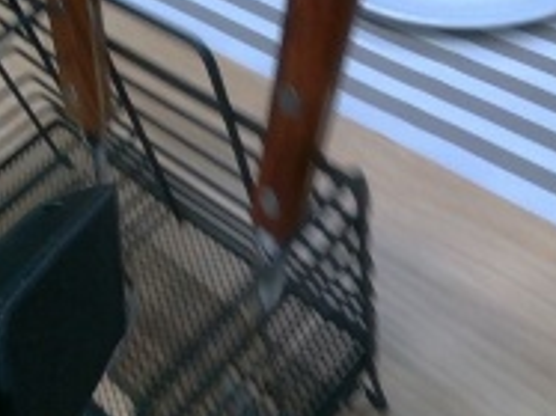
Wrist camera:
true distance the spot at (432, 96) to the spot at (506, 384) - 6.1 inches
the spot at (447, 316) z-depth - 10.5 inches
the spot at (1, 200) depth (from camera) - 13.1 inches
